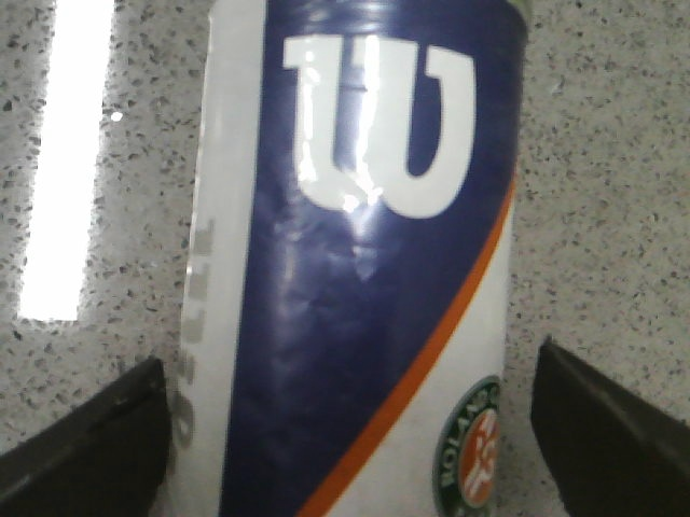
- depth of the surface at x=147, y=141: 15.0 centimetres.
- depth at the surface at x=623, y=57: 19.3 centimetres.
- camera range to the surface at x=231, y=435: 8.3 centimetres.
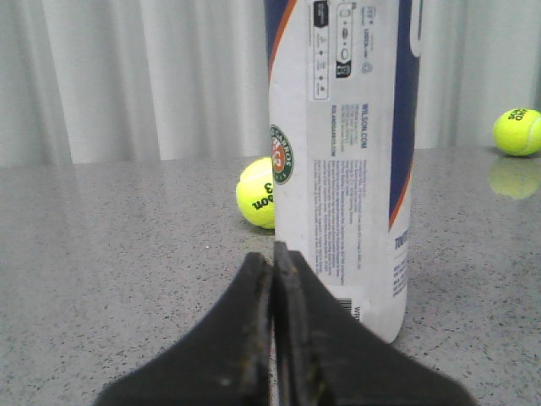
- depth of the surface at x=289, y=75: 18.7 centimetres.
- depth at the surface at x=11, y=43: 63.1 centimetres.
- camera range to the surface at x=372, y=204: 19.7 centimetres.
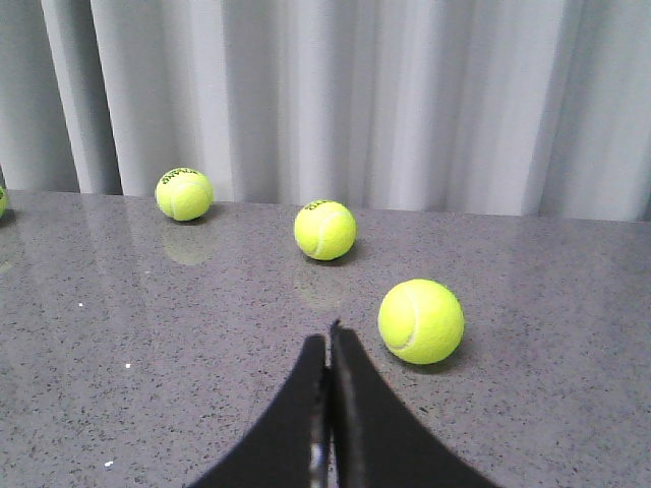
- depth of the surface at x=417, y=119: 64.0 centimetres.
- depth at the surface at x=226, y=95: 63.3 centimetres.
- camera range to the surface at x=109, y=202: 69.3 centimetres.
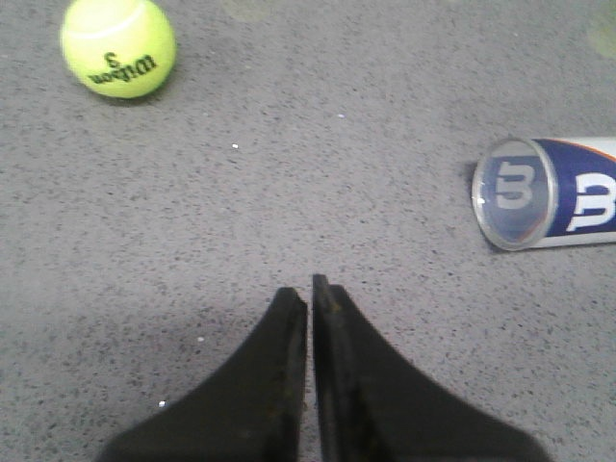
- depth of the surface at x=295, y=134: 34.8 centimetres.
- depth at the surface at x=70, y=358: 25.0 centimetres.
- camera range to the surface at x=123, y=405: 24.5 centimetres.
